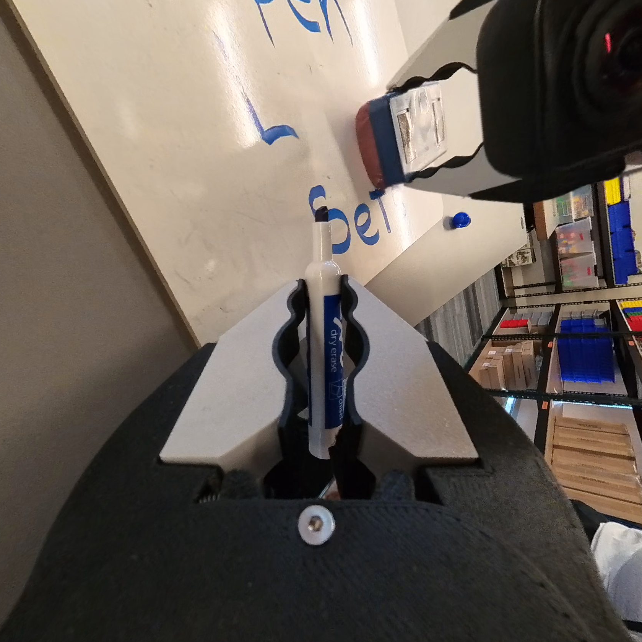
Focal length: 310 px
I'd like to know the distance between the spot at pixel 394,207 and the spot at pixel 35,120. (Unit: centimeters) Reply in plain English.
The distance from the spot at pixel 394,207 to the spot at pixel 35,120 is 21.7 cm.
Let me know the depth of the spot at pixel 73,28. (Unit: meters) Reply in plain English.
The distance from the camera to the spot at pixel 73,28 is 0.090 m.
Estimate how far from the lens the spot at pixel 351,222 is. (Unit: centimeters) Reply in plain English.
The spot at pixel 351,222 is at a depth of 19.7 cm.
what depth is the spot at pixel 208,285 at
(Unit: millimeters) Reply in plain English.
The spot at pixel 208,285 has a depth from the camera of 119 mm.
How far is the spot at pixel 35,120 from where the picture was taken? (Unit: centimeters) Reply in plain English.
The spot at pixel 35,120 has a depth from the camera of 8.4 cm.
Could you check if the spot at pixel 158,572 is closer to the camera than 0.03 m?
no
